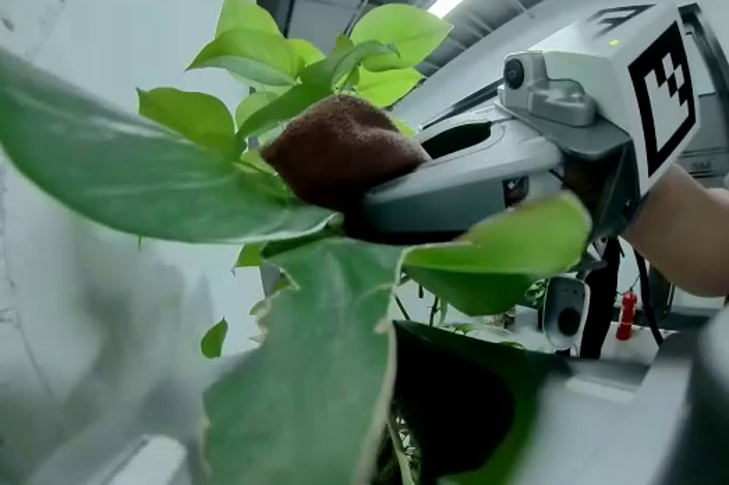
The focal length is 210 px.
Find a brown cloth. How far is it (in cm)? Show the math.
Pixel: (342, 147)
Endpoints: (306, 112), (373, 187)
Apparent span = √((373 − 306)² + (187 − 112)²) = 101 px
True span ≈ 4.6 cm
Depth = focal length × true span / apparent span = 210 × 4.6 / 101 = 9.6 cm
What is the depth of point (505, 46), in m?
1.95
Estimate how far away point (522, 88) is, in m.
0.09
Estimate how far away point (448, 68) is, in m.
2.81
